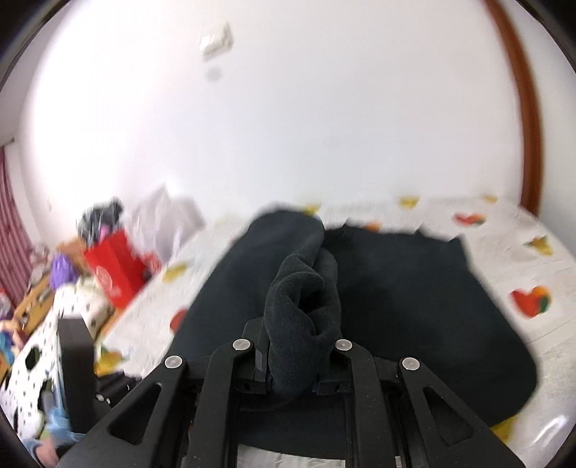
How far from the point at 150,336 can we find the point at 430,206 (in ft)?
1.938

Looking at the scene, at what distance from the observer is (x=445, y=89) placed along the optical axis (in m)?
0.313

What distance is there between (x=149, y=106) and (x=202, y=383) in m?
0.767

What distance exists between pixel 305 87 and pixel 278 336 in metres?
0.519

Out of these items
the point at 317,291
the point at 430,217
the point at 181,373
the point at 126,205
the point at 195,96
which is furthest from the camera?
the point at 126,205

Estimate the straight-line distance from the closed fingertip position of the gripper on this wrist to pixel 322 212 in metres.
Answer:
0.418

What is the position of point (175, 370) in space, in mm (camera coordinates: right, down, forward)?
(-40, 44, 61)

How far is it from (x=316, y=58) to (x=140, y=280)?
837mm

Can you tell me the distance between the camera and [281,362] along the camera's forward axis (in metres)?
0.071

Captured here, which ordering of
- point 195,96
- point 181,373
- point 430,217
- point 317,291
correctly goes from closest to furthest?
point 181,373 → point 317,291 → point 430,217 → point 195,96

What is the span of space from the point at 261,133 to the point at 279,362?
54.6 cm

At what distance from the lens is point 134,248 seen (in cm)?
61.8

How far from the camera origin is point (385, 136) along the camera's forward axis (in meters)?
0.439

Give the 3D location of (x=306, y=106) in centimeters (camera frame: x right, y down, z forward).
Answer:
(3.7, -32.2, 44.6)

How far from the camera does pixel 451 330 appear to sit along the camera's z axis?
158mm

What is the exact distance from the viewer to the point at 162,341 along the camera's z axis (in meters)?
0.246

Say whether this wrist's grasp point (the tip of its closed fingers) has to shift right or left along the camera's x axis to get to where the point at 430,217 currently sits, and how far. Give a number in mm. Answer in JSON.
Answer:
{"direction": "right", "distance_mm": 286}

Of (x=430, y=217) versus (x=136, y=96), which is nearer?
(x=430, y=217)

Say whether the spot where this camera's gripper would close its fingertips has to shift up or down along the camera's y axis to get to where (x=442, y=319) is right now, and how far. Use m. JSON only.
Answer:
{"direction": "down", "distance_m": 0.036}

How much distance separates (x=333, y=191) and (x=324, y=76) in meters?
0.289

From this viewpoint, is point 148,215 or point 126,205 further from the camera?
point 126,205

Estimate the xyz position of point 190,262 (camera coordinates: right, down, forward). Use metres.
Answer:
(-0.211, 0.038, 0.438)

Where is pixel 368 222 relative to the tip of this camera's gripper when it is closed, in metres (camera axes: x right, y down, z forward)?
(0.157, -0.083, 0.305)

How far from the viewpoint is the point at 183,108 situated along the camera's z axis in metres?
0.487

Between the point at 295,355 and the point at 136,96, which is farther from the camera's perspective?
the point at 136,96

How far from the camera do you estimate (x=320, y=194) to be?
1.817 ft

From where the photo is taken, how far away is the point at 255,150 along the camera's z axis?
20.95 inches
